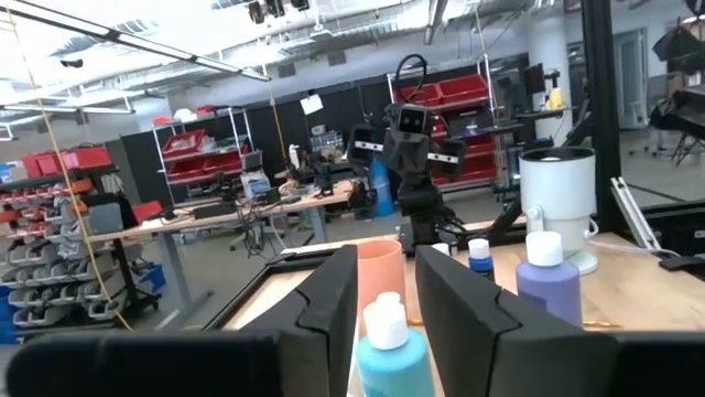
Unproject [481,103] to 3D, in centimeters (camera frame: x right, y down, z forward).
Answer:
(160.5, -125.0, 450.8)

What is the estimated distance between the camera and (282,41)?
194.65 inches

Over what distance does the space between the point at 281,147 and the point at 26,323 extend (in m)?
3.218

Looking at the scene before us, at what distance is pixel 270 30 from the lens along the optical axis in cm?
445.9

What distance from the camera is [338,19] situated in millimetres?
4522

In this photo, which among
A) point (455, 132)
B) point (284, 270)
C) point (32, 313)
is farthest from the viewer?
point (455, 132)

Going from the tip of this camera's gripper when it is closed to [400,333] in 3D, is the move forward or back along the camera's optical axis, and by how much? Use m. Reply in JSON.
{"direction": "forward", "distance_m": 0.121}

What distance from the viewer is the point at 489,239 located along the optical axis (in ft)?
2.439

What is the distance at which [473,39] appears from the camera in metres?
4.834

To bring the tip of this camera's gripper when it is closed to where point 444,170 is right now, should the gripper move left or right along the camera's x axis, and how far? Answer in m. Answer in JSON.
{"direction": "right", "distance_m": 0.136}

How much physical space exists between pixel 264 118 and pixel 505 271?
482.1cm

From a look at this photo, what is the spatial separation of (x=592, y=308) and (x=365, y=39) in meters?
5.090

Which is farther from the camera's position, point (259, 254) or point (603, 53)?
point (259, 254)

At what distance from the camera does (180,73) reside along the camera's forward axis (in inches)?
191.81

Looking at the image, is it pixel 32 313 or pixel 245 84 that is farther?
pixel 245 84

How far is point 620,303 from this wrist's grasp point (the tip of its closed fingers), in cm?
50.7

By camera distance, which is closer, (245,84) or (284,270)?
(284,270)

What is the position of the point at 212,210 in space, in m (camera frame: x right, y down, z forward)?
(-0.928, 0.054, 2.305)

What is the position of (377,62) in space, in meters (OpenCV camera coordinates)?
(0.307, -1.955, 4.996)

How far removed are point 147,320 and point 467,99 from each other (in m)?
4.174

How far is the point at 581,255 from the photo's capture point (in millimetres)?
579

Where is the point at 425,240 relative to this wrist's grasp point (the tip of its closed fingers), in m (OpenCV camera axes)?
(0.139, 0.064, 0.649)

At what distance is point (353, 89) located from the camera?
16.010ft

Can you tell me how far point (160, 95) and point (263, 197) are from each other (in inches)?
154.59

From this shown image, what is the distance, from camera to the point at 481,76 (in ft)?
15.324

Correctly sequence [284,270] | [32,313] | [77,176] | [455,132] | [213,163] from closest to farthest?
[284,270] < [77,176] < [32,313] < [455,132] < [213,163]

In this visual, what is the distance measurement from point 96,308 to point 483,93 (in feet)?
15.043
